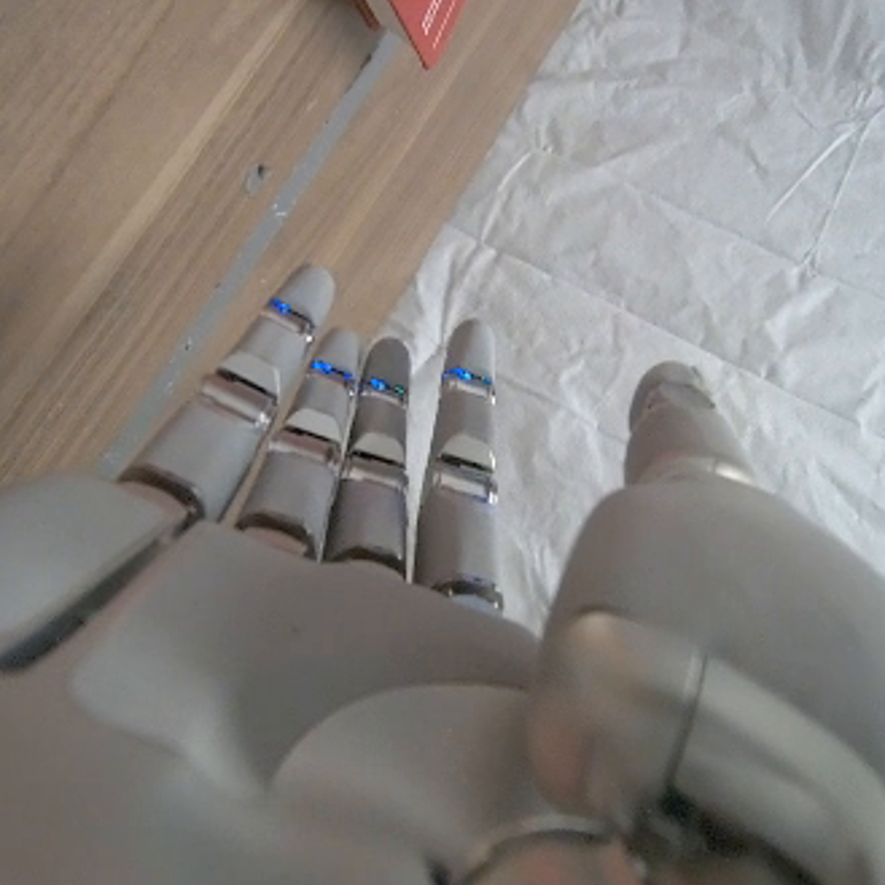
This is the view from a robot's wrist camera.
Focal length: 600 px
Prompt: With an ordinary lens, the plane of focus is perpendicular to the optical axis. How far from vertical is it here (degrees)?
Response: approx. 6°

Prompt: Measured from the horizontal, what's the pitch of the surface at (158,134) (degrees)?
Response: approx. 0°

